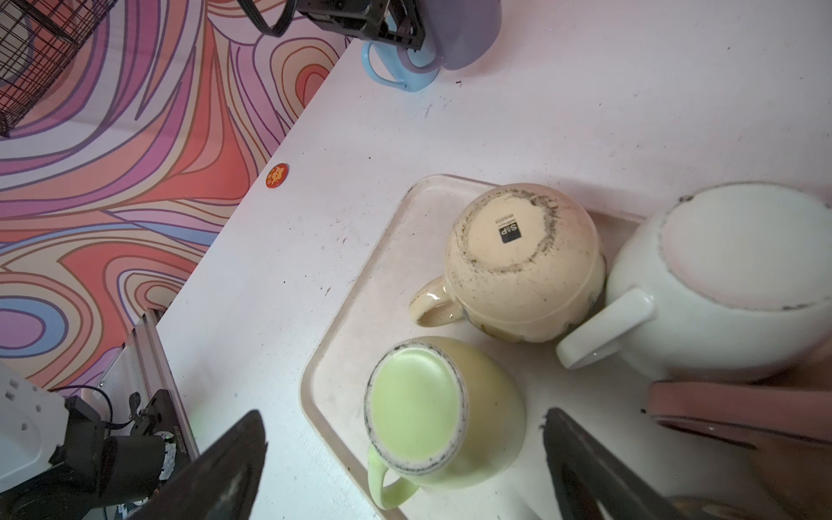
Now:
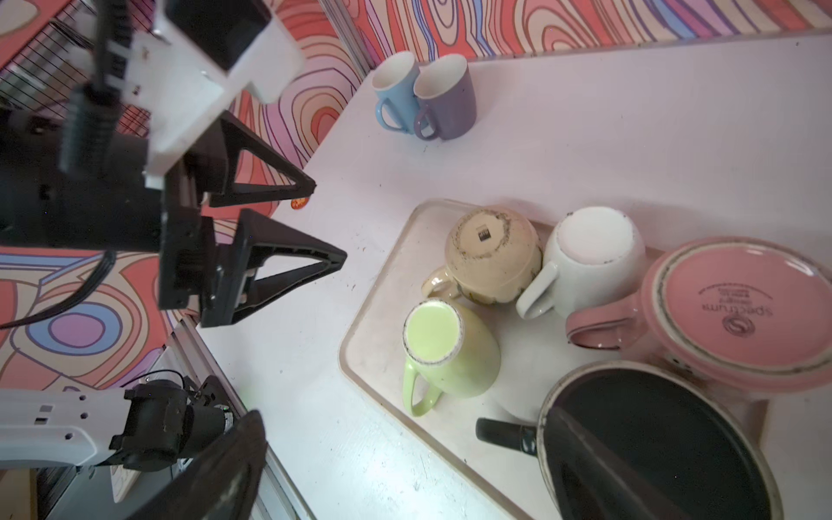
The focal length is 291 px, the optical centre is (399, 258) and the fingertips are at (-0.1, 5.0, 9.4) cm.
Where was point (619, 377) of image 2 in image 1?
out of view
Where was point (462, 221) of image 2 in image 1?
[473, 207]
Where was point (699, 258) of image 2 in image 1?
out of view
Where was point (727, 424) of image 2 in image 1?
out of view
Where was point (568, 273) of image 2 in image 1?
[675, 314]
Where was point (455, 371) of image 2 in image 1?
[450, 470]
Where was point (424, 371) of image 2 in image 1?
[398, 472]
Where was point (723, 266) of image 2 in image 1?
out of view
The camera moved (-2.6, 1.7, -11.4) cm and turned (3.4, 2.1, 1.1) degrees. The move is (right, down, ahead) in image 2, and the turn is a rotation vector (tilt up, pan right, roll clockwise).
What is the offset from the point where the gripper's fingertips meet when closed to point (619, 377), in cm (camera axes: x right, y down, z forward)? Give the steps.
Same point in image 1: out of view, so can't triangulate
Depth by eye ≈ 17.7 cm
Right of the camera ≈ 13.5 cm
Down from the camera ≈ 6.8 cm
Offset = (right, down, depth) - fingertips = (13.5, 6.8, 17.7) - (-0.1, 5.0, 9.4) = (13.6, 1.8, 8.3) cm
Between the fingers? no
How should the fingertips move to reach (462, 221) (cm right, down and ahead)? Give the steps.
Same point in image 1: (473, 207)
Lens distortion: small
With the camera's turn undone = (473, 207) rotated by (-3.4, -2.1, -1.1) degrees = (460, 224)
Disparity in y = 224 - 221 = 3 px, too small to triangulate
Depth by eye ≈ 30.7 cm
Right of the camera ≈ 6.7 cm
Down from the camera ≈ -3.7 cm
Offset = (right, down, depth) - fingertips = (6.7, -3.7, 30.7) - (-0.1, 5.0, 9.4) = (6.8, -8.7, 21.3) cm
Between the fingers? no
